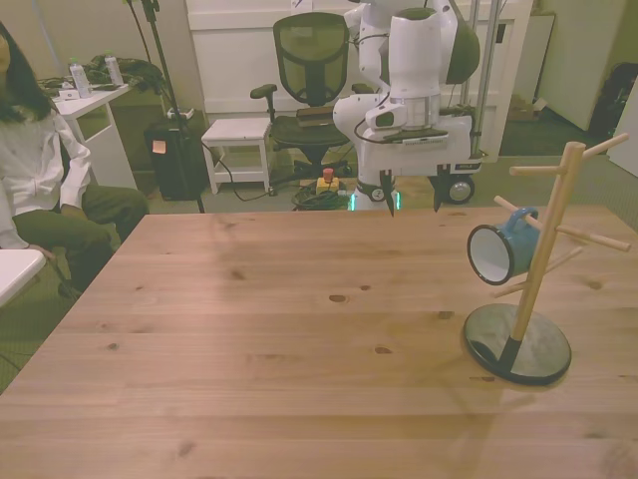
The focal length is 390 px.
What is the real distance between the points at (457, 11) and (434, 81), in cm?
20.6
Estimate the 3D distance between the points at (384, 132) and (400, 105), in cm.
5.1
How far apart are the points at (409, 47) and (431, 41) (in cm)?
3.4
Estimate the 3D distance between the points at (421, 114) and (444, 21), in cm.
23.0
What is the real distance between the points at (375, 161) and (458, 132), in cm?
15.3
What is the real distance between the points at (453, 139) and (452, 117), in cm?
3.8
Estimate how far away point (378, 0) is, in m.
0.825
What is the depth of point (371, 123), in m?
0.675
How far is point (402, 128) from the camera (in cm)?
69.2
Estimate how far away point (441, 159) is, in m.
0.716
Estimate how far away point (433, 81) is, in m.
0.641
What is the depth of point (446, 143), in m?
0.703
